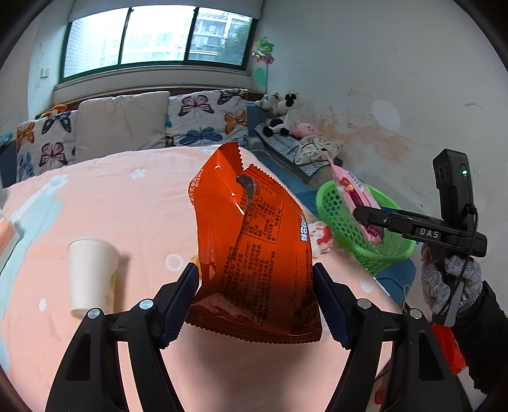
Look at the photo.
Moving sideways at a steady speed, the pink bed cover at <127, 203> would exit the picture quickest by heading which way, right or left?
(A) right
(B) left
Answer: B
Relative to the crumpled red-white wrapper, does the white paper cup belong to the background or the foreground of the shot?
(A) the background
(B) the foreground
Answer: B
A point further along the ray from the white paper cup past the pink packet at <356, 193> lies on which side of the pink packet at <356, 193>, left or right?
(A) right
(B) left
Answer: A
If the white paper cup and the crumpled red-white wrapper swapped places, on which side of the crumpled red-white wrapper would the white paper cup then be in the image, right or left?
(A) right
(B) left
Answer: A
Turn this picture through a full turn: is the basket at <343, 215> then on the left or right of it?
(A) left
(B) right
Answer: B
